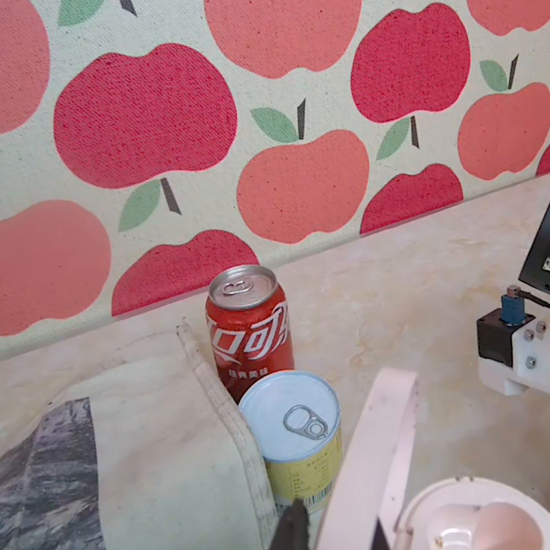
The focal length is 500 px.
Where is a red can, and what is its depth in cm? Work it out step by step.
Location: (245, 306)
Edge pixels: (211, 338), (288, 325)
Size in the image = √((288 - 211)² + (338 - 325)²) = 78 px
Physical size ≈ 6.0 cm
Distance from the camera = focal length × physical size / size in the image = 500 × 6.0 / 78 = 38.5 cm
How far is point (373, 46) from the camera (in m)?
0.621
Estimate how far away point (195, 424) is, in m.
0.344
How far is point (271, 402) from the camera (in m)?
0.364
